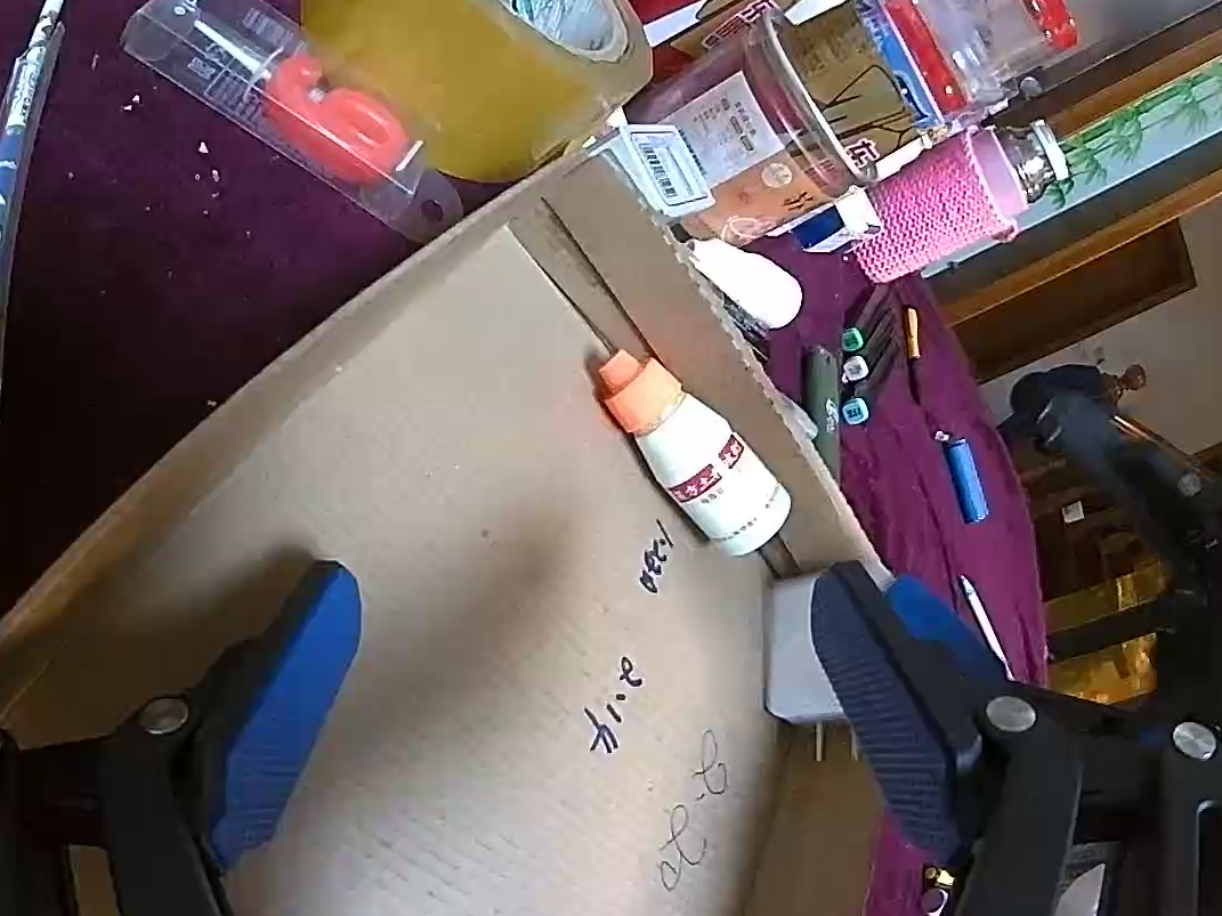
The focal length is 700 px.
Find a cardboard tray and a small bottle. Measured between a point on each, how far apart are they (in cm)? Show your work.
Cardboard tray: pixel (474, 900), depth ≈ 11.5 cm
Small bottle: pixel (702, 463), depth ≈ 20.0 cm
Gap across the image ≈ 10.1 cm
Depth gap = 20.0 − 11.5 = 8.5 cm
Distance = √(gap across the image² + depth gap²) = √(10.1² + 8.5²) = 13.2 cm
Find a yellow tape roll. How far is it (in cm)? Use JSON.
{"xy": [397, 19], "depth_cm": 16.4}
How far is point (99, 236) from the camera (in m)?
0.12
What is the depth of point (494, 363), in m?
0.18
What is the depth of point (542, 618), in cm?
16.1
